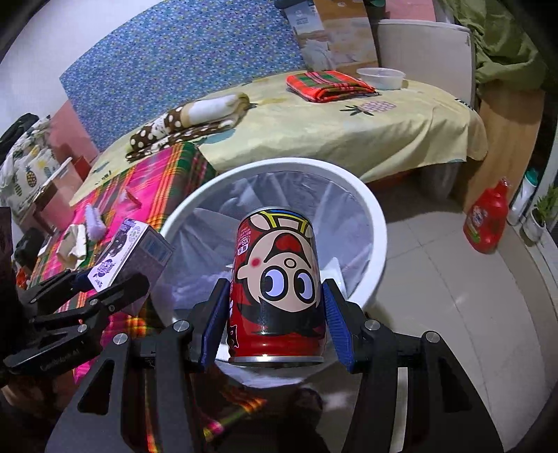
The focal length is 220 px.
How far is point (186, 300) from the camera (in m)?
0.199
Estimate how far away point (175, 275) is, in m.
0.214
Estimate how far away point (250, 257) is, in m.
0.105
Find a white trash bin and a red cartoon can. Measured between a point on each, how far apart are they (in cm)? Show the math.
White trash bin: at (345, 216), depth ≈ 23.4 cm
Red cartoon can: at (276, 326), depth ≈ 8.4 cm
Difference in the image plane ≈ 9.9 cm
Depth difference = 23.4 - 8.4 = 15.0 cm
Total distance = √(difference in the image plane² + depth difference²) = √(9.9² + 15.0²) = 18.0 cm
